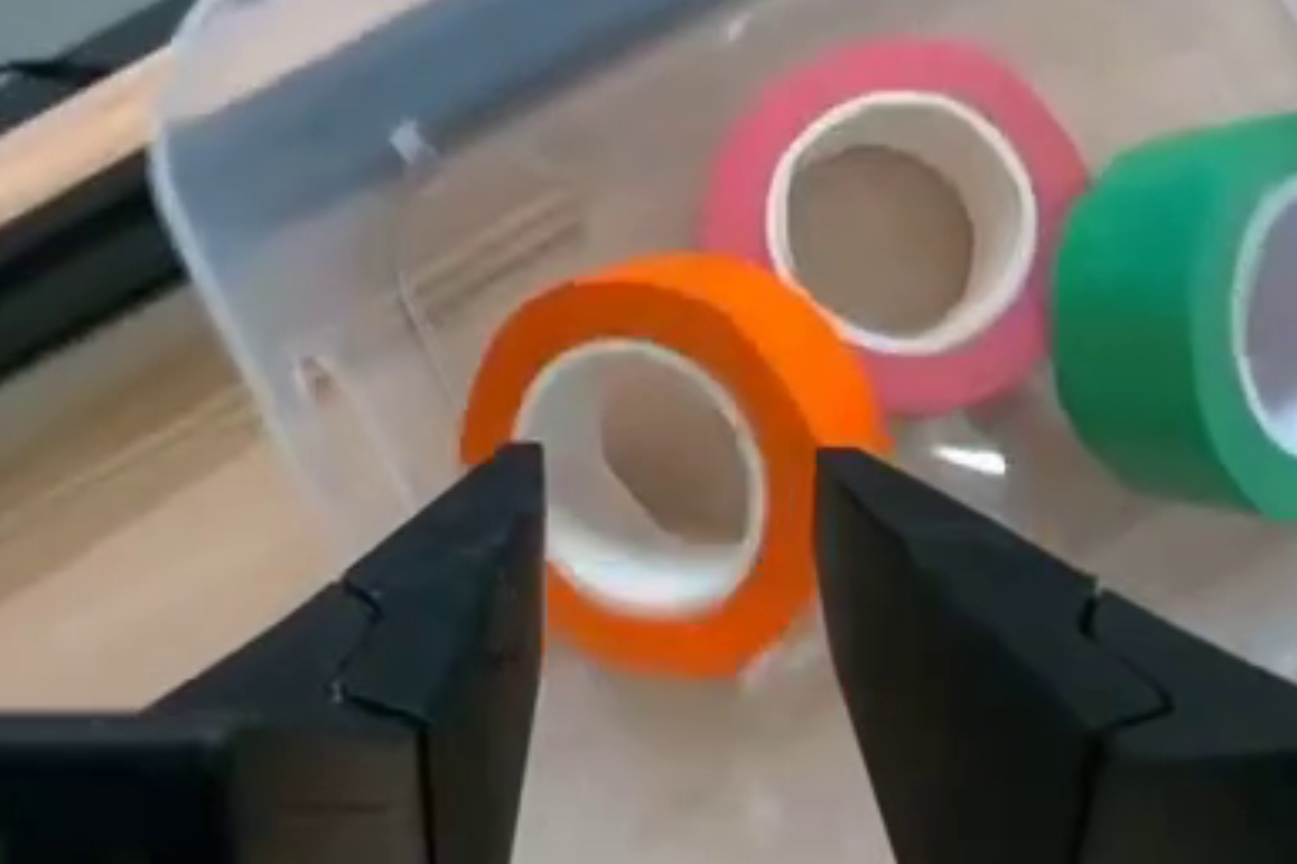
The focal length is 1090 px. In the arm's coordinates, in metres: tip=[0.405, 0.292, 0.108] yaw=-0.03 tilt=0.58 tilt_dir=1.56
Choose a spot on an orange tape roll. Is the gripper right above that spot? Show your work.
Orange tape roll: at (663, 435)
Where the gripper would land: (654, 541)
Offset right in the image ~ 0.002 m
Offset up in the image ~ 0.017 m
Image right, in the arm's axes = (cos(yaw), sin(yaw)) = (cos(-0.03), sin(-0.03)) = (1.000, -0.030)
Image up, in the arm's axes = (-sin(yaw), cos(yaw)) = (0.030, 1.000)
Move = offset right * image right + offset up * image up = 0.002 * (1.000, -0.030) + 0.017 * (0.030, 1.000) = (0.003, 0.017) m
Target = tip + move = (0.405, 0.292) + (0.003, 0.017) = (0.408, 0.309) m
Length of the move = sqrt(0.003**2 + 0.017**2) = 0.017 m
Lined up (within 0.02 m)? 0.017 < 0.02, so yes
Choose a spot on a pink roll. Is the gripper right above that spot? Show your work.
Pink roll: at (892, 213)
Where the gripper would land: (654, 541)
Offset right in the image ~ 0.042 m
Offset up in the image ~ 0.055 m
Image right, in the arm's axes = (cos(yaw), sin(yaw)) = (cos(-0.03), sin(-0.03)) = (1.000, -0.030)
Image up, in the arm's axes = (-sin(yaw), cos(yaw)) = (0.030, 1.000)
Move = offset right * image right + offset up * image up = 0.042 * (1.000, -0.030) + 0.055 * (0.030, 1.000) = (0.044, 0.054) m
Target = tip + move = (0.405, 0.292) + (0.044, 0.054) = (0.449, 0.346) m
Length of the move = sqrt(0.044**2 + 0.054**2) = 0.070 m
Lined up (within 0.02 m)? 0.070 >= 0.02, so no
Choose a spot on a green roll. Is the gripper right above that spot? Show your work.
Green roll: at (1251, 314)
Where the gripper would land: (654, 541)
Offset right in the image ~ 0.088 m
Offset up in the image ~ 0.032 m
Image right, in the arm's axes = (cos(yaw), sin(yaw)) = (cos(-0.03), sin(-0.03)) = (1.000, -0.030)
Image up, in the arm's axes = (-sin(yaw), cos(yaw)) = (0.030, 1.000)
Move = offset right * image right + offset up * image up = 0.088 * (1.000, -0.030) + 0.032 * (0.030, 1.000) = (0.089, 0.029) m
Target = tip + move = (0.405, 0.292) + (0.089, 0.029) = (0.494, 0.321) m
Length of the move = sqrt(0.089**2 + 0.029**2) = 0.094 m
Lined up (within 0.02 m)? 0.094 >= 0.02, so no
